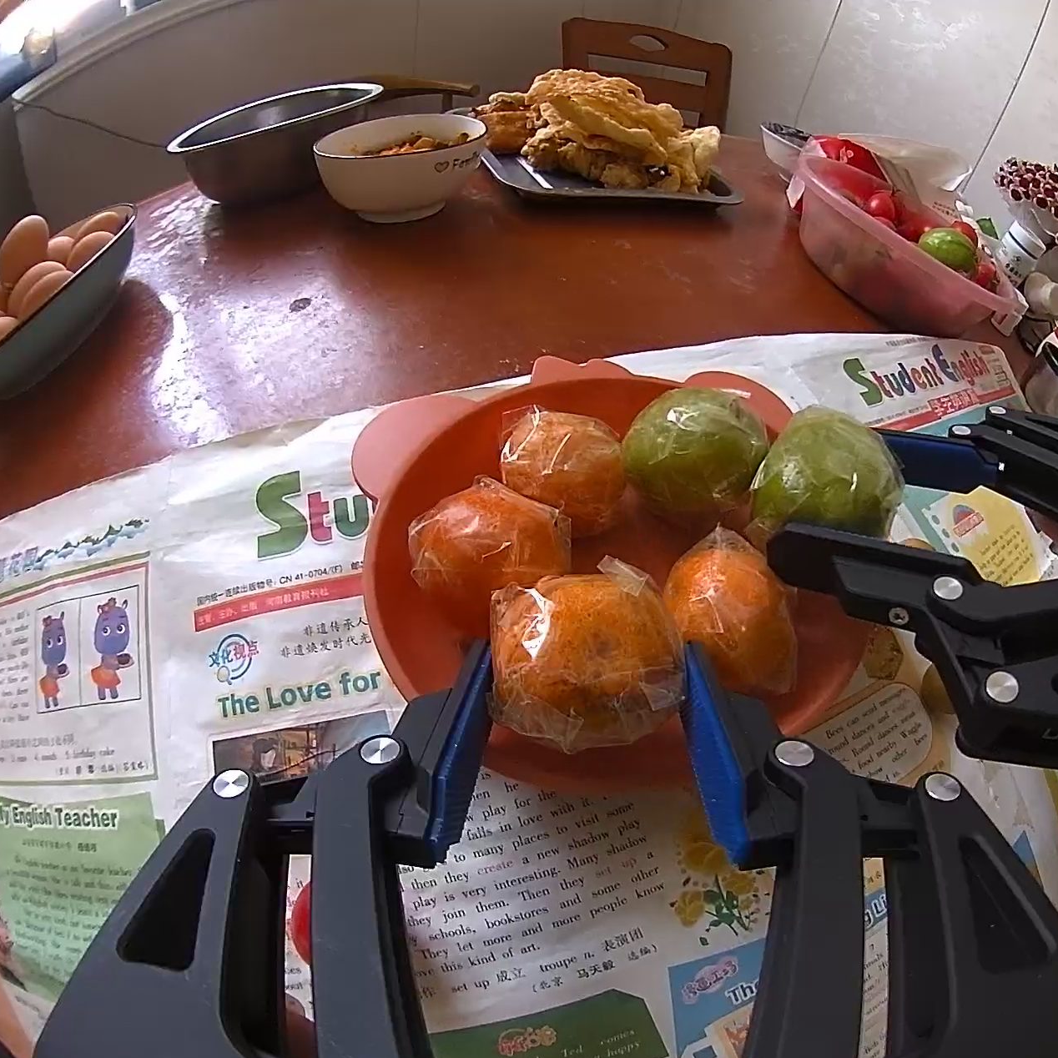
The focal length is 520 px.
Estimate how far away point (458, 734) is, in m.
0.084
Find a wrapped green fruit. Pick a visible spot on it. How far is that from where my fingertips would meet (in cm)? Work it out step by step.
Where the fingertips would meet: at (583, 668), depth ≈ 13.1 cm
Wrapped green fruit: at (693, 451), depth ≈ 13.7 cm
Forward = object depth - fingertip depth = 13.7 - 13.1 = 0.6 cm
Right of the fingertips ≈ 3.0 cm
Down from the fingertips ≈ -5.7 cm
Straight-line distance = sqrt(forward^2 + right^2 + down^2) = sqrt(0.6^2 + 3.0^2 + (-5.7)^2) = 6.5 cm
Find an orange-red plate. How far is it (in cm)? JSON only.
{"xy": [410, 468], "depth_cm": 14.3}
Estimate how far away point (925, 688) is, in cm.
15.9
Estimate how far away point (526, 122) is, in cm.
35.2
